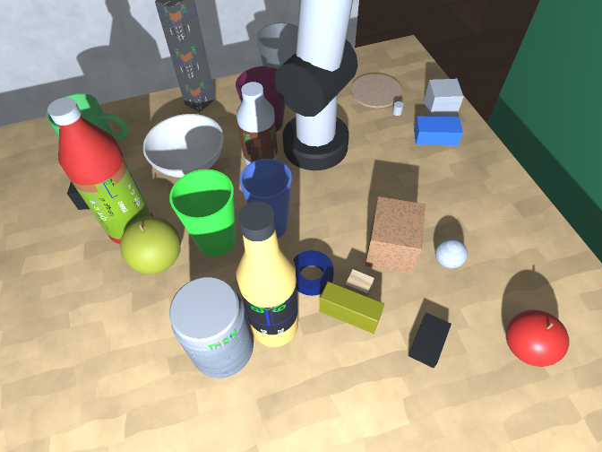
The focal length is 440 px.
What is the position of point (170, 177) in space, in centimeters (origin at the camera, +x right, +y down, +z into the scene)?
(-20.9, -7.8, 69.8)

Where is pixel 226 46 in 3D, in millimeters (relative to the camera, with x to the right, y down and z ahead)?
(-192, -460, 1123)

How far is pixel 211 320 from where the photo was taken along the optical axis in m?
0.432

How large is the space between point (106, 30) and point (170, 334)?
791mm

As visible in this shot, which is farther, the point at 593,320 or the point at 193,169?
the point at 193,169

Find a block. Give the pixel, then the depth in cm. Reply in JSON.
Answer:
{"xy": [438, 131], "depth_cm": 70.4}

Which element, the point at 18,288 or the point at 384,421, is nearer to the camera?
the point at 384,421

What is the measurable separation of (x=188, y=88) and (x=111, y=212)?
292 mm

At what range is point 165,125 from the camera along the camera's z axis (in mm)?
711

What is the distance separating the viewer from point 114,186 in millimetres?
535

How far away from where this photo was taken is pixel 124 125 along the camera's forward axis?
0.699 meters

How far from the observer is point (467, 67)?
227.5 centimetres

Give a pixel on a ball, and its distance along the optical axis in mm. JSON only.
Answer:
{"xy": [451, 253], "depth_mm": 568}

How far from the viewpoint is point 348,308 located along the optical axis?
523 mm

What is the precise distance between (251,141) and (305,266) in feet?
0.671

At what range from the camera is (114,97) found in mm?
1136

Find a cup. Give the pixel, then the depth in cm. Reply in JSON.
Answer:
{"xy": [202, 202], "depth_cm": 60.0}

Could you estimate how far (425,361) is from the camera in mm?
518

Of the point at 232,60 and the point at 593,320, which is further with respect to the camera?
the point at 232,60

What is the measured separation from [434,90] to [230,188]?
1.308 ft
